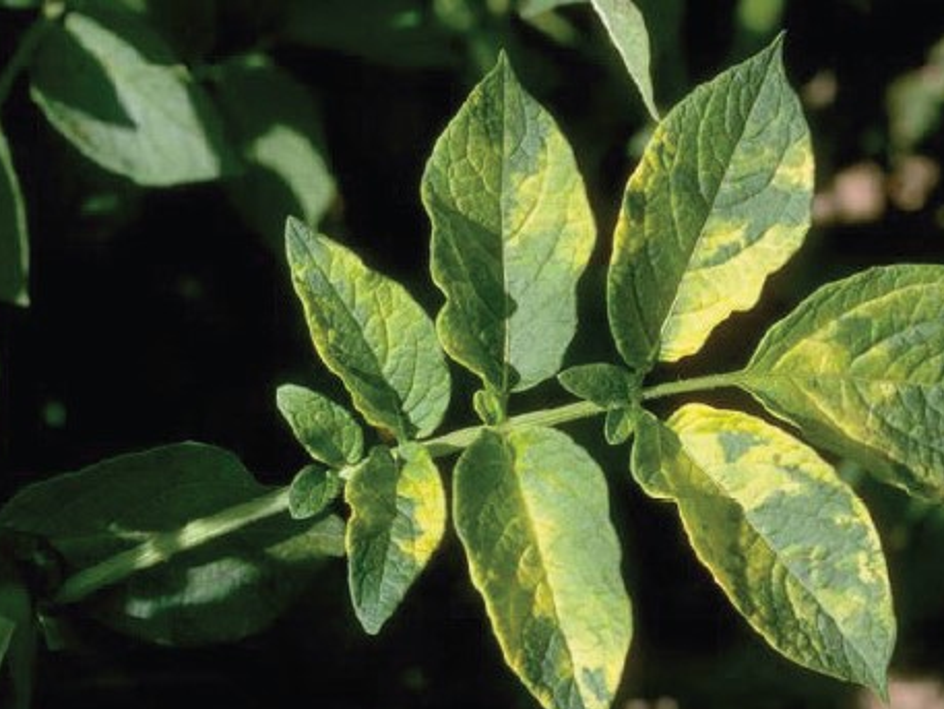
Operator: i need the depth for the blurred leaf in background at (158, 521)
(in centimetres) A rough figure will do. Number only.
Robot: 50
Operator: I'm wondering how far the spot at (412, 83) is from the blurred leaf in background at (158, 521). (in centimetres) A rough figure will do. Number only.
Robot: 20
Operator: Distance of the green leaflet at (509, 234) from the lens? (in centimetres) A rough figure will do. Number only.
Robot: 47
Operator: how far away is the spot at (779, 133) from the camera in this shot
(in centimetres) A rough figure will do. Number only.
Robot: 46
Operator: Depth-wise, which is further back, the stem at (277, 497) or the spot at (412, 83)?
Robot: spot at (412, 83)
Operator: How far into the scene is the spot at (480, 528), counting from the camera? (in centimetres) A rough figure will do. Number only.
Robot: 44
